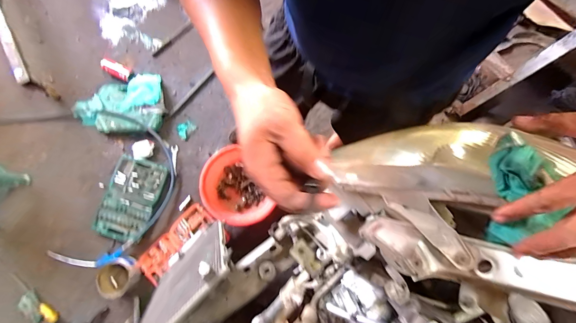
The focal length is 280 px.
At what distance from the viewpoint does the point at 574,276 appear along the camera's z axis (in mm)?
344

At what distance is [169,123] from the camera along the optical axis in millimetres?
1448

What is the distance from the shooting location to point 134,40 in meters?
1.581

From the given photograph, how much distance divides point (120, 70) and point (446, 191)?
165.5cm

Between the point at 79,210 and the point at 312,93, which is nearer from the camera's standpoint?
the point at 312,93

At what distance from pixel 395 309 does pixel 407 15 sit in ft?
1.651

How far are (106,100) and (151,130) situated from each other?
0.988 ft

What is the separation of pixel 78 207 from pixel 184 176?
0.604 meters

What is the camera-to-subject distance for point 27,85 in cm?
135.6

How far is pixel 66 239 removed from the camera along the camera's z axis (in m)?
1.405

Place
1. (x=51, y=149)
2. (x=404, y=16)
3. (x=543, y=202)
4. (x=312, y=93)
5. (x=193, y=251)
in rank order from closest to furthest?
(x=543, y=202) < (x=404, y=16) < (x=312, y=93) < (x=193, y=251) < (x=51, y=149)

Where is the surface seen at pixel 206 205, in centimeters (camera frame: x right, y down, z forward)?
(-38.4, 20.8, 129.7)

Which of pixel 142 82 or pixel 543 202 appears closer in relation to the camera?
pixel 543 202

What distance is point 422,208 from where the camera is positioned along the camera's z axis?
399 millimetres

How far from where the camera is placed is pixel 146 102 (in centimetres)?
142.7

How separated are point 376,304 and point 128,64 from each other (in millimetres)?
1642

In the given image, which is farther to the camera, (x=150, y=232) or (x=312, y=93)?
(x=150, y=232)

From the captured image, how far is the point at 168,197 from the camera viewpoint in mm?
1373

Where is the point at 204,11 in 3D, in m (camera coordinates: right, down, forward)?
(-0.101, -0.183, 0.335)

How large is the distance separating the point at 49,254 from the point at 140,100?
85.0 cm

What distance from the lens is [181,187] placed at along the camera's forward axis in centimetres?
139.1

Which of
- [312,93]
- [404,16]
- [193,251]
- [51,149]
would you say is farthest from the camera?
[51,149]

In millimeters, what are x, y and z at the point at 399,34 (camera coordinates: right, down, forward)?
(140, -160, 348)
